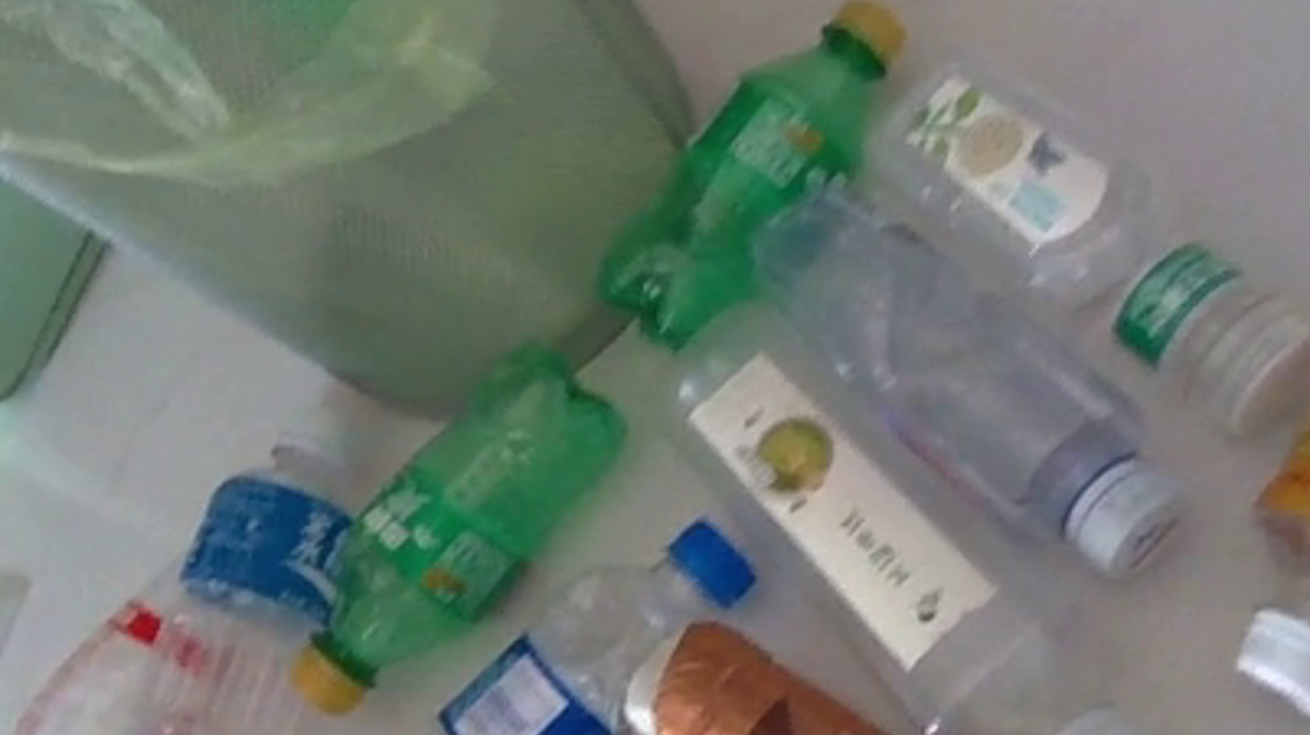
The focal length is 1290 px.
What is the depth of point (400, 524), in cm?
47.6
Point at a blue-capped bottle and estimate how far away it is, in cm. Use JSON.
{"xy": [534, 723], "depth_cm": 41.3}
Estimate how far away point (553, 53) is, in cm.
46.5
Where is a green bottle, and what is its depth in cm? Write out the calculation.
Position in the image: (785, 135)
Edges: (639, 318), (892, 15)
Span in the image = √((892 − 639)² + (318 − 15)²) = 395 px
Physical span ≈ 15.8 cm
Depth = focal length × physical span / span in the image = 1290 × 15.8 / 395 = 51.6 cm
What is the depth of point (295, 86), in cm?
39.3
